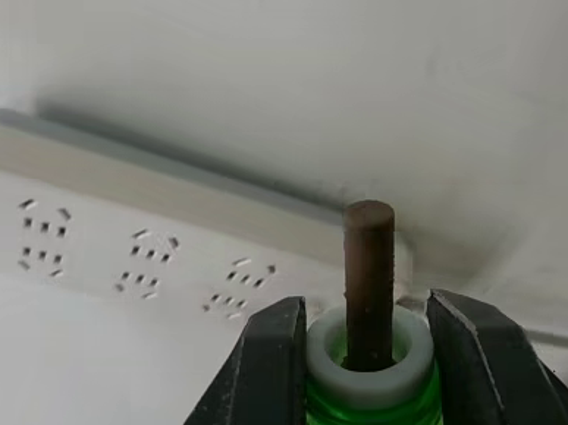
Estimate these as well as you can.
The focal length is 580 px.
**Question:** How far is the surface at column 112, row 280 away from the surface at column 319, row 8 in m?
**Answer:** 0.141 m.

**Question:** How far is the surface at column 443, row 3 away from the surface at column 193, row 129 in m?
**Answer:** 0.101 m.

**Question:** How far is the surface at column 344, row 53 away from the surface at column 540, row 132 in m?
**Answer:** 0.081 m.

